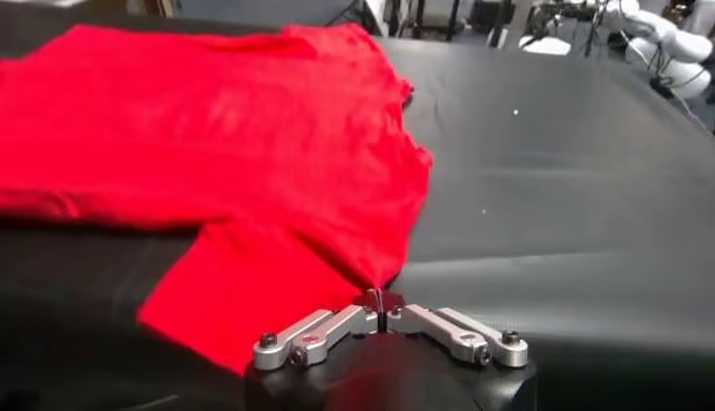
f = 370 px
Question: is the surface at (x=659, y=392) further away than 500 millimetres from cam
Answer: No.

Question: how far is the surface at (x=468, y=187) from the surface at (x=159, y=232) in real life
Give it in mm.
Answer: Approx. 264 millimetres.

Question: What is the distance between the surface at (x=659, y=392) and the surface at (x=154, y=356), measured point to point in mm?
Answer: Approx. 310 millimetres.

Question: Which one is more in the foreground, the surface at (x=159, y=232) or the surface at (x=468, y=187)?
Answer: The surface at (x=159, y=232).

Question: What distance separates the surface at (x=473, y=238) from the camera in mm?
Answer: Approx. 296 millimetres.

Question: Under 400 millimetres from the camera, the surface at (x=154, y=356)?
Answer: Yes.

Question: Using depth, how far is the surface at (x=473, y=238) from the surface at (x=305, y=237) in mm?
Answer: Approx. 135 millimetres.

